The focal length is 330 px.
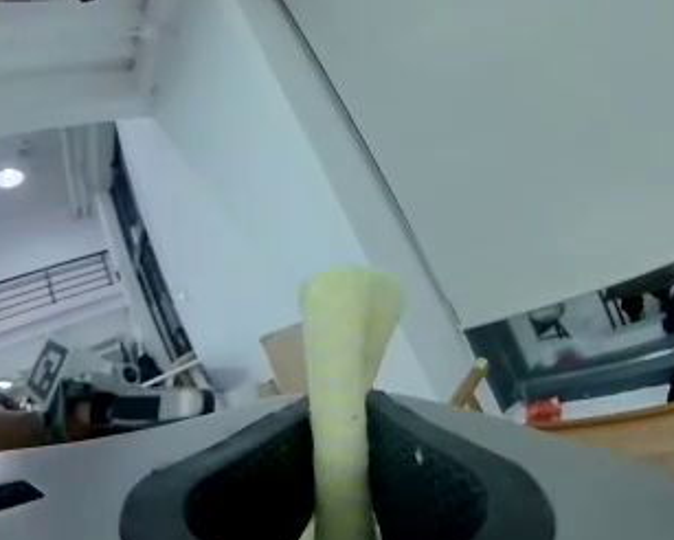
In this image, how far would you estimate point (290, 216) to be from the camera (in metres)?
1.120

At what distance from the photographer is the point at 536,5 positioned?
0.539 m

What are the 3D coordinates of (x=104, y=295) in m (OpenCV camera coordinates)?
(-4.612, 0.585, 5.865)

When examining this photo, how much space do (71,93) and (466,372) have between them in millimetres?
2356

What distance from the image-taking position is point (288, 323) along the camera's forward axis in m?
1.397

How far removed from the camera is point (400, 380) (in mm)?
1004

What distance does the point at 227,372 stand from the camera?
2.305m

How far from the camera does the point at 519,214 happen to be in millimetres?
775

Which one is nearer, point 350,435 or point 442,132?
point 350,435

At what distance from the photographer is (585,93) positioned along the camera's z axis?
21.86 inches

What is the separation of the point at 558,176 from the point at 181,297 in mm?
2639

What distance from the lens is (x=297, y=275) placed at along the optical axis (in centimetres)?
121.6

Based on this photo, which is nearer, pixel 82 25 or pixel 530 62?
pixel 530 62

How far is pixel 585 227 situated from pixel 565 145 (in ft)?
0.642

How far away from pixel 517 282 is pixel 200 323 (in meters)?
2.175

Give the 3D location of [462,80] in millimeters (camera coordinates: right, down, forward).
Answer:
(325, -486, 742)

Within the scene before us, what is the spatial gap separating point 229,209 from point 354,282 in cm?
144.9

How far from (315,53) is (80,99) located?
1482 mm

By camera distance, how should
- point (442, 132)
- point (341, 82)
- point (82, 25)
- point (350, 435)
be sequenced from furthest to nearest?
point (82, 25)
point (341, 82)
point (442, 132)
point (350, 435)

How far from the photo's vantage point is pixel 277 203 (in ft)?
3.772

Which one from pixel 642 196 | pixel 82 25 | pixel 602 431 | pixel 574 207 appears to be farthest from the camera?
pixel 82 25

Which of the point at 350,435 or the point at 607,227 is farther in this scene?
the point at 607,227

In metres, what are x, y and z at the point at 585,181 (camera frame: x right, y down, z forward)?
(0.563, -0.190, 0.629)
